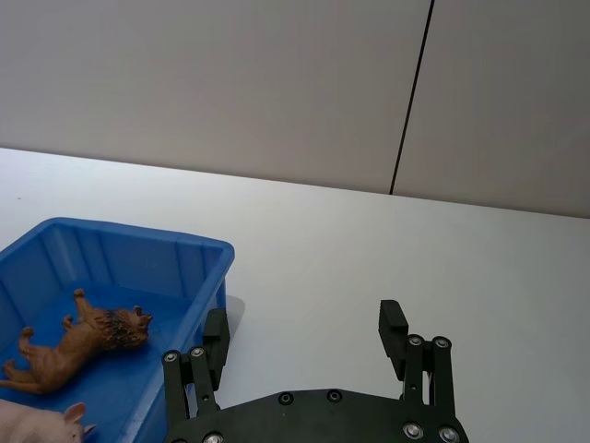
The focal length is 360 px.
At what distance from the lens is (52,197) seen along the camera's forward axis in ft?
1.597

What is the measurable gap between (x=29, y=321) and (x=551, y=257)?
56.5cm

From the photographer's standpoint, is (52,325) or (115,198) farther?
(115,198)

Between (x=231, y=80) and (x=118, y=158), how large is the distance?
0.239 meters

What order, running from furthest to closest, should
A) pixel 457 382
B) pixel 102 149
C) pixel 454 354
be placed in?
pixel 102 149
pixel 454 354
pixel 457 382

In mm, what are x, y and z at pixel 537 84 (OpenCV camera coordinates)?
(299, -168, 439)

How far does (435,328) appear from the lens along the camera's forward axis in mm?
347

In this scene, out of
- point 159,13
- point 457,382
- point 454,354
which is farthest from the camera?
point 159,13

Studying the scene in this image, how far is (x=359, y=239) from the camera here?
45.5cm

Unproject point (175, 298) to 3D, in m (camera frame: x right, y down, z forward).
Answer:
(-0.114, 0.074, 0.350)

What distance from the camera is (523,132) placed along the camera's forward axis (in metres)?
0.473

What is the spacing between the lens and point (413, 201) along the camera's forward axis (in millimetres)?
531

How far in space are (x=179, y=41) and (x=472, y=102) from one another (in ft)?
1.291

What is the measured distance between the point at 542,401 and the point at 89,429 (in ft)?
1.124

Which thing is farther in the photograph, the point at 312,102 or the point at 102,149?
the point at 102,149

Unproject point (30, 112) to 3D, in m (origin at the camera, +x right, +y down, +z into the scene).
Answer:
(-0.414, -0.173, 0.567)

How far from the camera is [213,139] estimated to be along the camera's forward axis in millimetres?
553

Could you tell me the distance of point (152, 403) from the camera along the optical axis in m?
0.197

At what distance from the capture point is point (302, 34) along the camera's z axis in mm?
456

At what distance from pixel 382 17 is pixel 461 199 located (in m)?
0.280

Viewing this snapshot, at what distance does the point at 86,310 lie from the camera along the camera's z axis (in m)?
0.291

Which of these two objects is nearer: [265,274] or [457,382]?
[457,382]

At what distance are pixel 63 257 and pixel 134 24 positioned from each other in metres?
0.326
